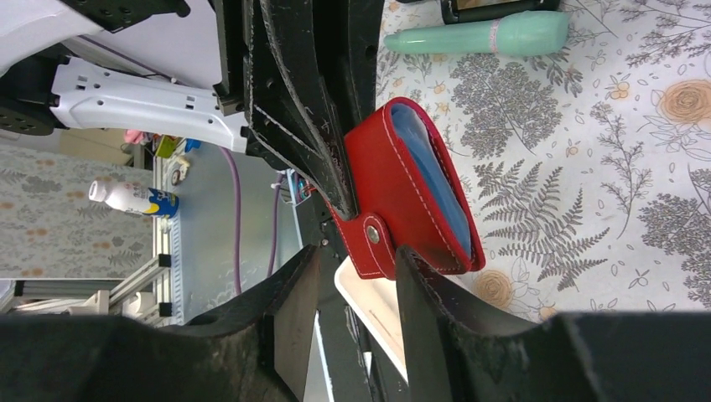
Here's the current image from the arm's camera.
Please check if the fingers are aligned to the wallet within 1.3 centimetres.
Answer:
No
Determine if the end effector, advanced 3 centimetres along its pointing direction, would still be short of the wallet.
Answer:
No
